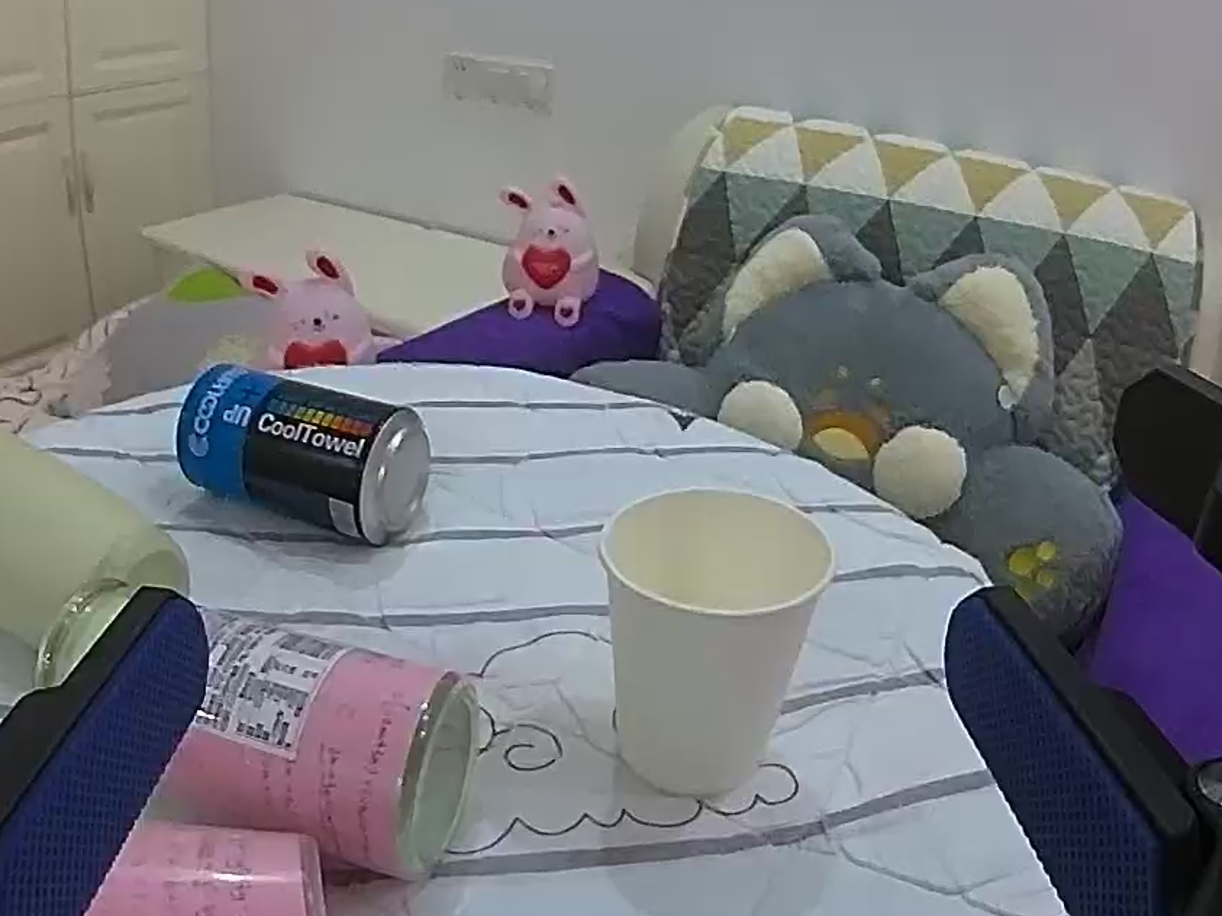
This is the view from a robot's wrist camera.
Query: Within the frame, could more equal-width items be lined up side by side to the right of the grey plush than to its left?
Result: no
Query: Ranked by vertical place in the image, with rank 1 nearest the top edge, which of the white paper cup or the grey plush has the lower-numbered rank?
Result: the grey plush
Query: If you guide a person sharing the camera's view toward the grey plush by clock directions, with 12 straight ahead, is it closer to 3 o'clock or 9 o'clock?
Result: 3 o'clock
